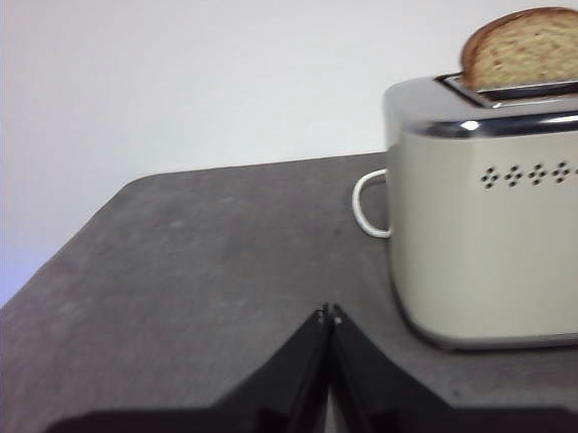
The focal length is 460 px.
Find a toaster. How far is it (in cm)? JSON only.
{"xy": [523, 247], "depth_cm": 28.9}
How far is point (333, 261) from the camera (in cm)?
48.2
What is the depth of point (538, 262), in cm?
29.4
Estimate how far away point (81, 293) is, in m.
0.479
